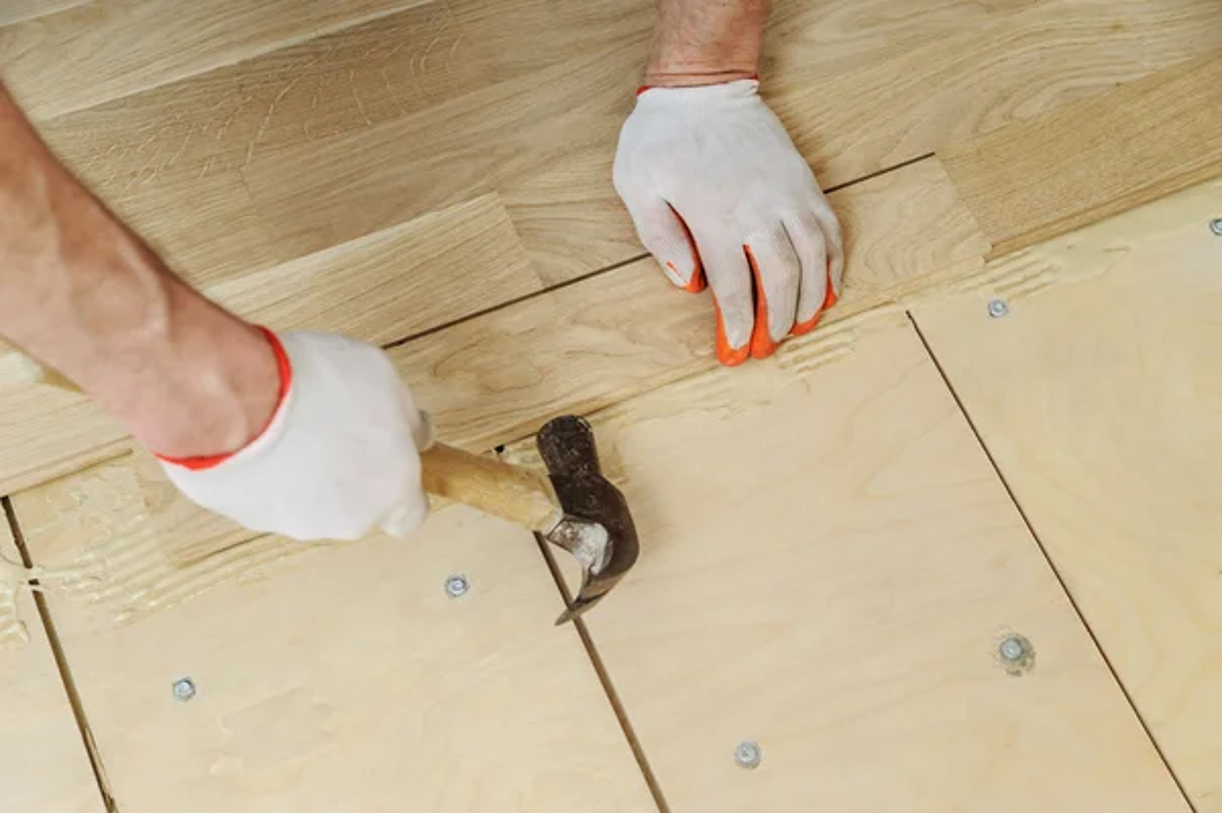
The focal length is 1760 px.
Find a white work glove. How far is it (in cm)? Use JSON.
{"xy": [730, 210], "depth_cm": 101.1}
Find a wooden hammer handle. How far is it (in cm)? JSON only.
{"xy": [455, 475], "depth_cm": 86.0}
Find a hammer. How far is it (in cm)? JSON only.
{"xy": [534, 500], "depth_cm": 87.7}
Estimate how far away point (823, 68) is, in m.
1.083
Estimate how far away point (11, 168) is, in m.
0.711
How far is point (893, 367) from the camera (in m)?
1.004
